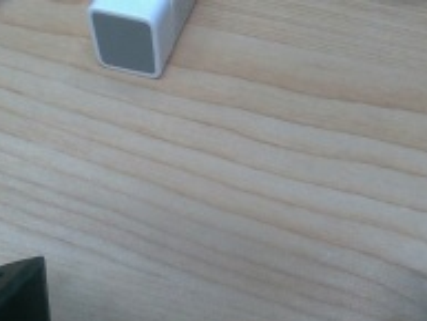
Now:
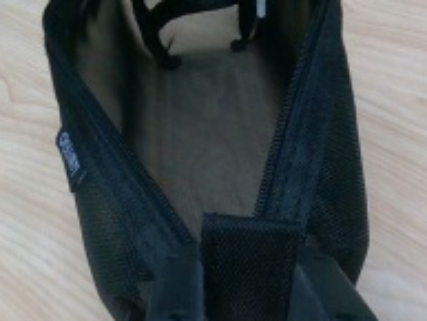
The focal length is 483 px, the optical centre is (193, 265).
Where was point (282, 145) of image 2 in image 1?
out of view
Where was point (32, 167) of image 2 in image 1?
out of view
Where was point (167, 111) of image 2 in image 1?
out of view
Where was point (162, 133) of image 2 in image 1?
out of view
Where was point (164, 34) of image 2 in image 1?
out of view
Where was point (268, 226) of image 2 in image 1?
out of view
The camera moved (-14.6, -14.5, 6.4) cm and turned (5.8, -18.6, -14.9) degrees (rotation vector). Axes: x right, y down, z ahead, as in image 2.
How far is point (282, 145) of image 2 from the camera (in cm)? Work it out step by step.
In image 1: out of view, so can't triangulate
Estimated depth ≈ 11.7 cm
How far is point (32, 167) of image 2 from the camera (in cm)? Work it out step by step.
In image 1: out of view, so can't triangulate
Estimated depth ≈ 23.9 cm
